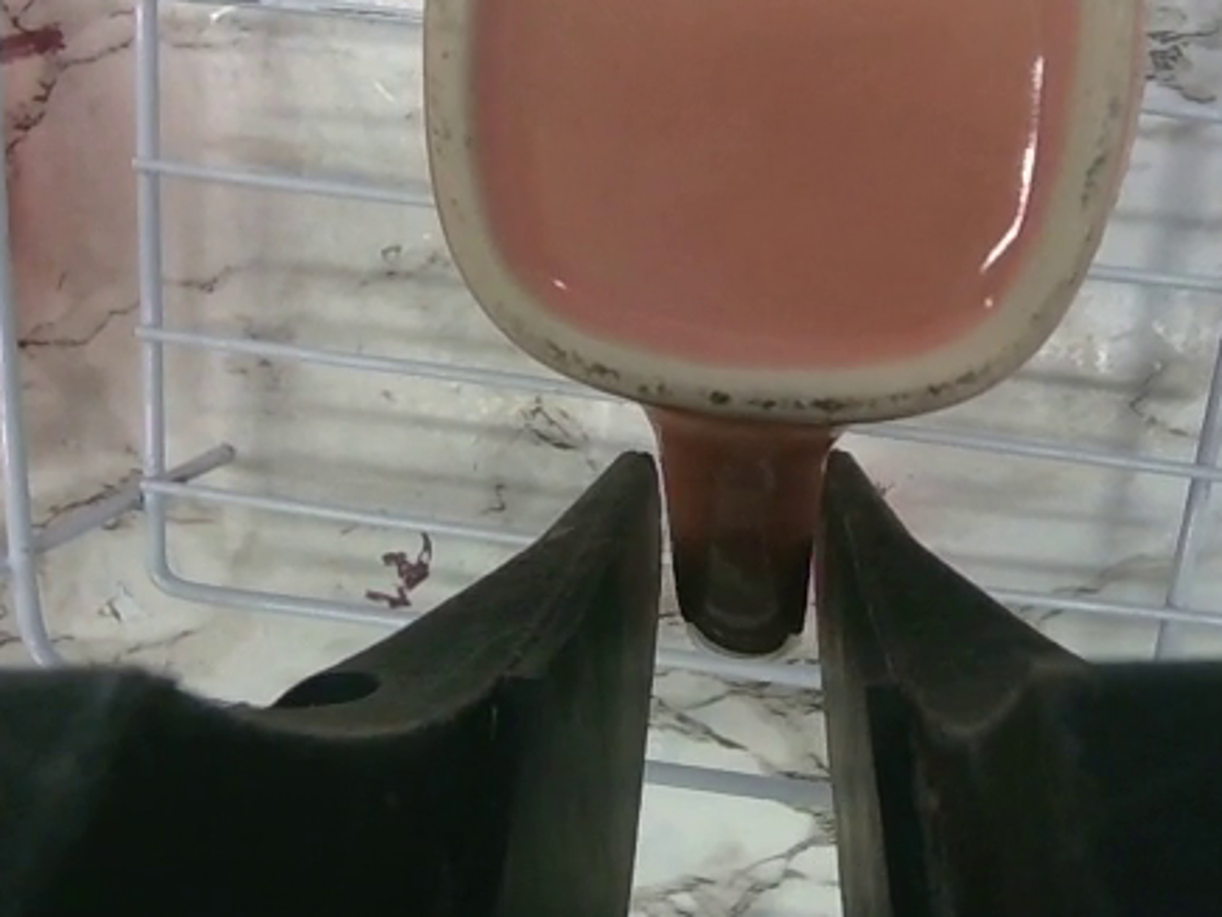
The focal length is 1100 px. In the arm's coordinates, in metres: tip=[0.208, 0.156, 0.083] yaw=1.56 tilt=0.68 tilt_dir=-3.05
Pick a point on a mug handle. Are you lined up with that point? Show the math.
Mug handle: pixel (744, 539)
Where the gripper would land if it went straight down: (733, 479)
Error right in the picture ~ 0.005 m
Error up in the picture ~ 0.004 m
Picture right, in the arm's axes = (cos(yaw), sin(yaw)) = (cos(1.56), sin(1.56)) = (0.011, 1.000)
Picture up, in the arm's axes = (-sin(yaw), cos(yaw)) = (-1.000, 0.011)
Move = error right * picture right + error up * picture up = 0.005 * (0.011, 1.000) + 0.004 * (-1.000, 0.011) = (-0.004, 0.005) m
Target = tip + move = (0.208, 0.156) + (-0.004, 0.005) = (0.204, 0.161) m
Length of the move = sqrt((-0.004)**2 + 0.005**2) = 0.006 m
Lined up (within 0.02 m)? 0.006 < 0.02, so yes
